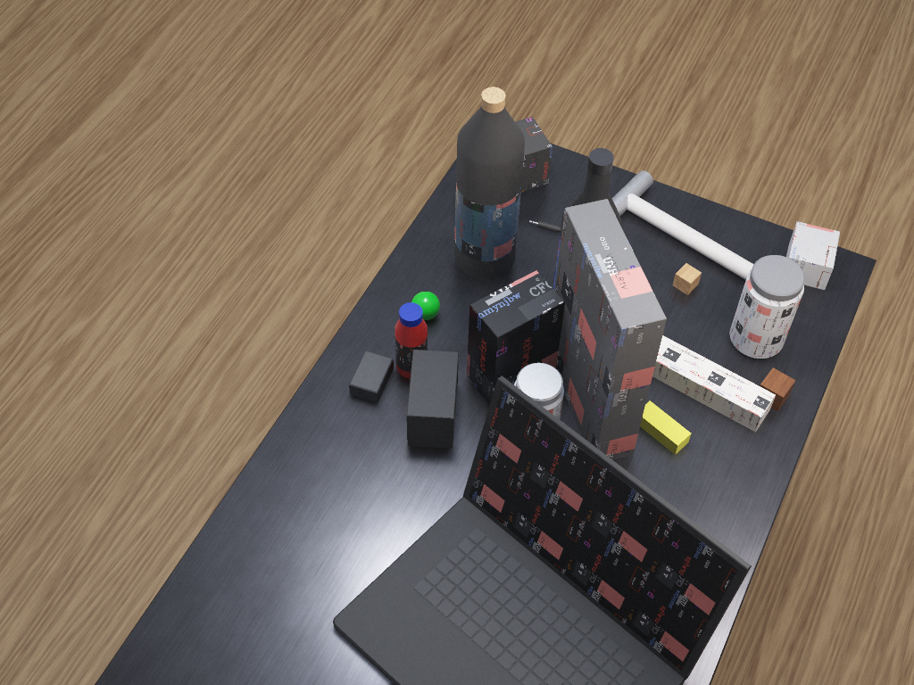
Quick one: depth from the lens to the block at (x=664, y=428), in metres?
1.66 m

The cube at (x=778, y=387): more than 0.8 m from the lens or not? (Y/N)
Y

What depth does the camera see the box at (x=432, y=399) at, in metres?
1.62 m

